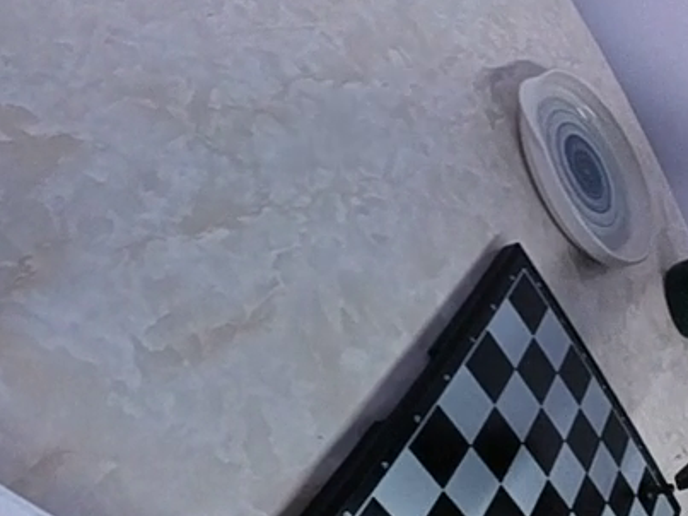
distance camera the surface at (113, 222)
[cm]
25.0 cm
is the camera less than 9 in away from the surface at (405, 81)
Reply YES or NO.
NO
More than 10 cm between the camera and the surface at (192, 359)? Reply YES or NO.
YES
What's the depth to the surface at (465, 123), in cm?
42.8 cm
